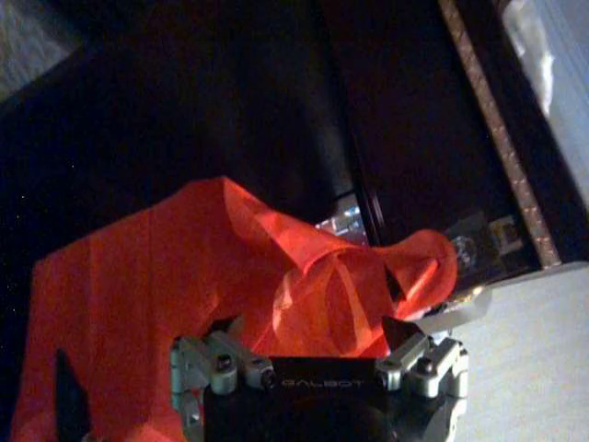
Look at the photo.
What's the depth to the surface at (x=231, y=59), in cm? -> Roughly 44.9cm.
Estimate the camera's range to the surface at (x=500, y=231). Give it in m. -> Roughly 0.314m.
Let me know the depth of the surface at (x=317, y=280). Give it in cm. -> Roughly 30.5cm.
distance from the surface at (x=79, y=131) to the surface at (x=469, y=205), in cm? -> Roughly 59.9cm.
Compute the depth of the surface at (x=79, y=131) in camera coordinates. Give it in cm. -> Roughly 50.9cm.
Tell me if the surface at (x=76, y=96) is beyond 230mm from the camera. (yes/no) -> Yes.
